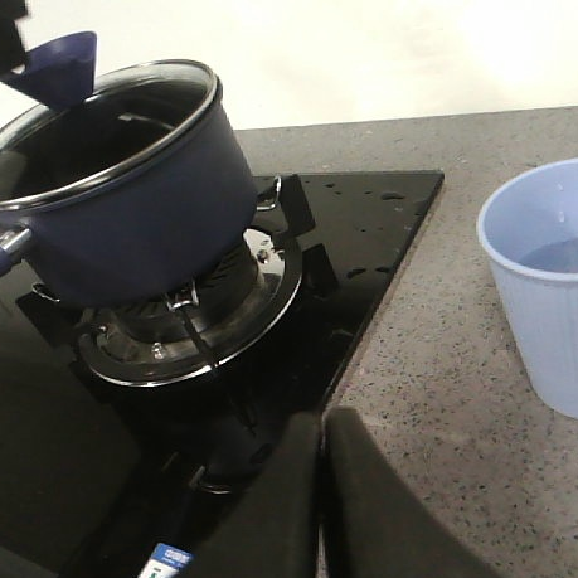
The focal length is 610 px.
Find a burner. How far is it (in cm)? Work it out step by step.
Pixel: (178, 336)
Edge pixels: (91, 369), (300, 264)
Apparent size = sqrt((300 - 91)^2 + (369 - 264)^2) = 234 px
Actual size ≈ 16.5 cm
Depth = focal length * actual size / apparent size = 610 * 16.5 / 234 = 43.0 cm
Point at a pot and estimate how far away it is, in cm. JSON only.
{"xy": [122, 192], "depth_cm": 33.6}
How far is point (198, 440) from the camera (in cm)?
36.5
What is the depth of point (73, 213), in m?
0.336
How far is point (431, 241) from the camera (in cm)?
44.9
